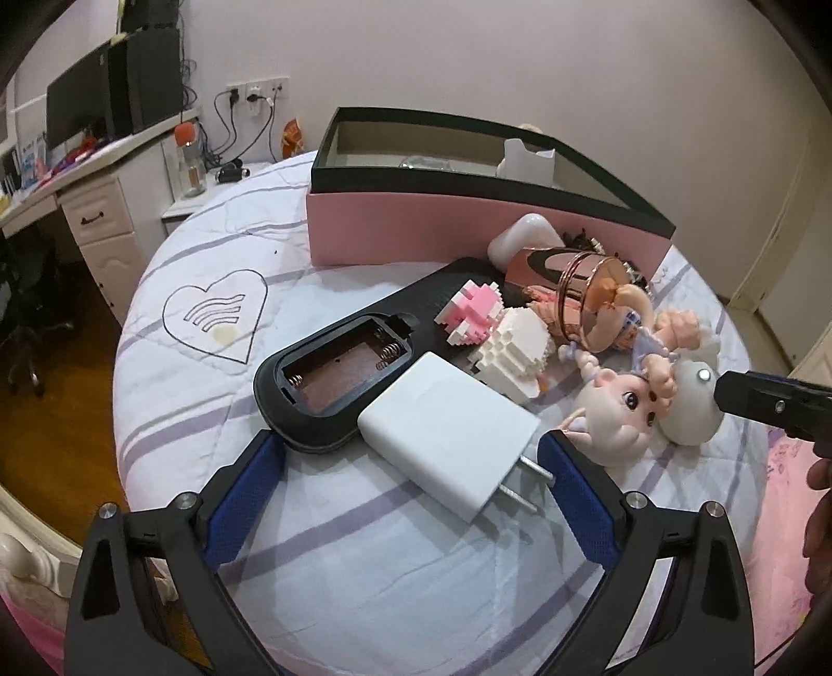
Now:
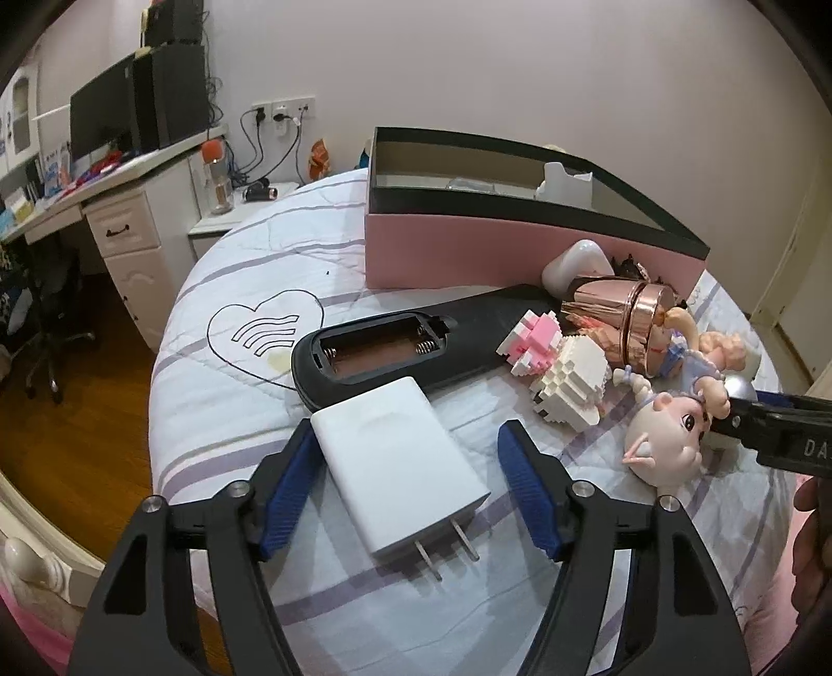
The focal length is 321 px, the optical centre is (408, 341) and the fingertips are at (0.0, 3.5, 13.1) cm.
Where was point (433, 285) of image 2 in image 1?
[378, 261]
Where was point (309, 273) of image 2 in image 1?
[258, 253]
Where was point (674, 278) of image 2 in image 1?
[635, 255]
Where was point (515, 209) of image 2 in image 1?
[462, 185]
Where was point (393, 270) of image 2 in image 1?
[337, 247]
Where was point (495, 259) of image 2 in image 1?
[441, 234]
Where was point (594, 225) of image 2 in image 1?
[545, 200]
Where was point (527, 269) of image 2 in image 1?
[474, 243]
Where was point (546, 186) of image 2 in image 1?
[506, 164]
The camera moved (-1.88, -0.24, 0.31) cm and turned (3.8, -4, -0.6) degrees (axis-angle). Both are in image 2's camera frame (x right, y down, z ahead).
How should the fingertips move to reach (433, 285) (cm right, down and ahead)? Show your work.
Same point in image 1: (378, 261)
Lens distortion: small
Corrected for the turn = (378, 261) rotated by (-3.8, 4, 0.6) degrees = (401, 283)
Disparity in x = 401 − 433 = -32 px
Pixels from centre = 401 − 408 = -7 px
Depth = (focal length × move right − pixels from centre × move ahead) / disparity = (321 × (-1.88) − (-7) × 0.31) / (-32) = (-603.48 − (-2.17)) / (-32) = -601.31 / (-32) = 18.8 cm
Right of the camera = (x − centre x) × depth / focal length = (433 − 408) × 18.8 / 321 = 1.5 cm
Down from the camera = (y − centre y) × depth / focal length = (285 − 341) × 18.8 / 321 = -3.3 cm
From the fingertips = (right, down, depth) − fingertips = (1.5, -3.3, 18.8) − (0.0, 3.5, 13.1) = (1.5, -6.8, 5.7) cm
Between the fingers? no
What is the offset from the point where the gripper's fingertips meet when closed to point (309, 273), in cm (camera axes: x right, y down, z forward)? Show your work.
Same point in image 1: (258, 253)
Lens distortion: too large to triangulate
Depth ≈ 18.1 cm
Right of the camera ≈ -5.8 cm
Down from the camera ≈ -4.0 cm
From the fingertips = (right, down, depth) − fingertips = (-5.8, -4.0, 18.1) − (0.0, 3.5, 13.1) = (-5.8, -7.5, 5.0) cm
Between the fingers? no
